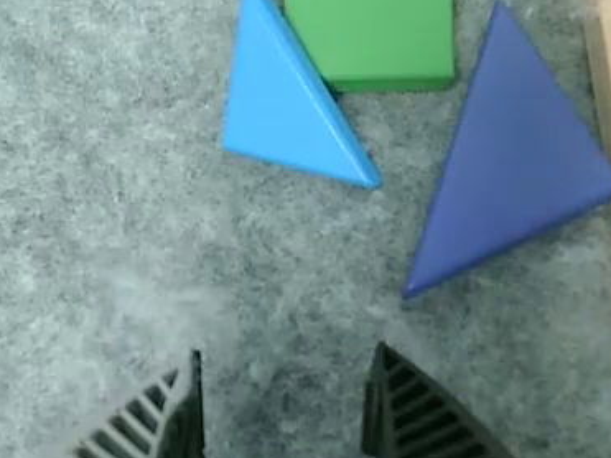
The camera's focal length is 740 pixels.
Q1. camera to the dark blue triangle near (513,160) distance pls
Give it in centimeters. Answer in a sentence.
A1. From the viewpoint of this photo, the dark blue triangle near (513,160) is 15.2 cm away.

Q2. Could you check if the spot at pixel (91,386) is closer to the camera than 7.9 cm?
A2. No.

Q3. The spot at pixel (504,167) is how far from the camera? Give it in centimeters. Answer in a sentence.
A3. Relative to the camera, the spot at pixel (504,167) sits at a depth of 15.2 cm.

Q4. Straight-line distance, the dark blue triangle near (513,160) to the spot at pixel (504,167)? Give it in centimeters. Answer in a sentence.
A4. In the real scene, the dark blue triangle near (513,160) and the spot at pixel (504,167) are separated by 0.2 cm, point to point.

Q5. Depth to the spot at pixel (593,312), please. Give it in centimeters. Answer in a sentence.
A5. The distance from the camera to the spot at pixel (593,312) is 15.0 cm.

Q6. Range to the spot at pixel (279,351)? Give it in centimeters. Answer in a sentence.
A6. The photo places the spot at pixel (279,351) at a depth of 14.9 cm.

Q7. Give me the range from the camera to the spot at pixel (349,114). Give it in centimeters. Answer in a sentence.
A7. As far as I can tell, the spot at pixel (349,114) is 16.4 cm from the camera.

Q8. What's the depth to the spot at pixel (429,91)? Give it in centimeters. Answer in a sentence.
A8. Seen from the camera, the spot at pixel (429,91) lies at a depth of 16.5 cm.

